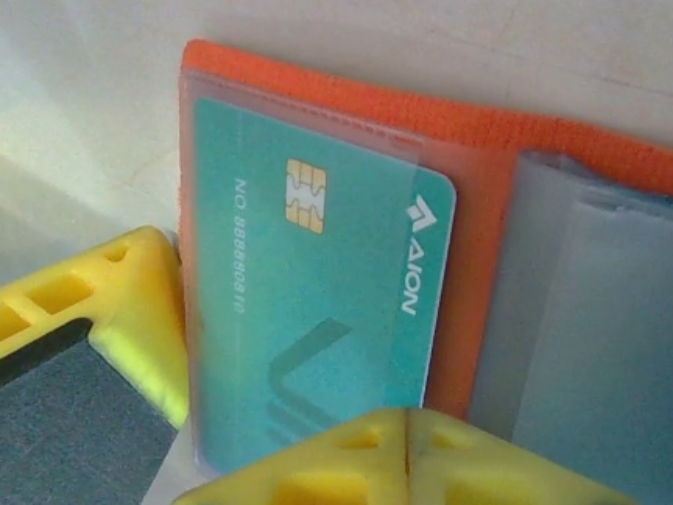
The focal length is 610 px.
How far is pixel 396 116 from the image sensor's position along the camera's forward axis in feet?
0.295

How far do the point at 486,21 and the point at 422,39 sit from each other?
0.011 m

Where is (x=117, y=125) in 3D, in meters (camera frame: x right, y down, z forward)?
(-0.050, -0.030, 0.146)

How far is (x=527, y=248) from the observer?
3.30 inches

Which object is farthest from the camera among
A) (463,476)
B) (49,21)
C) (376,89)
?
(49,21)

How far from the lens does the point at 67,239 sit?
7.02 inches

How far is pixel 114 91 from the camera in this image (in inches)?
5.62

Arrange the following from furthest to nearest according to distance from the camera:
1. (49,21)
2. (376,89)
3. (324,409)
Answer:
(49,21)
(324,409)
(376,89)

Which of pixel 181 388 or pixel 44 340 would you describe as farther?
pixel 181 388

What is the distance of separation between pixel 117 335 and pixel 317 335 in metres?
0.035

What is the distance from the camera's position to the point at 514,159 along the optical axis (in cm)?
8.2

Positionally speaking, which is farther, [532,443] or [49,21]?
[49,21]

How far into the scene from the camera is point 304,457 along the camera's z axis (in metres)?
0.077

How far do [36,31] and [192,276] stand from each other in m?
0.079

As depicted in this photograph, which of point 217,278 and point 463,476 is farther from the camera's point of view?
point 217,278

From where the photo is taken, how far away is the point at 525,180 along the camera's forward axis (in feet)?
0.267

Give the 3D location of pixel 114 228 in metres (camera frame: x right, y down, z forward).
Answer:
(-0.056, -0.006, 0.161)

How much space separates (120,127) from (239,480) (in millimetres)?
99

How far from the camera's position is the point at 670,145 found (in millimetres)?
71

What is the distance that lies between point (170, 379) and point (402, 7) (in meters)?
0.084

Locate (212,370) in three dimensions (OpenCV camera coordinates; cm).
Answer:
(-2.6, 2.5, 13.7)

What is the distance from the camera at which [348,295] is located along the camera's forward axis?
0.342 ft

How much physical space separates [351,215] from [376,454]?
0.038 m
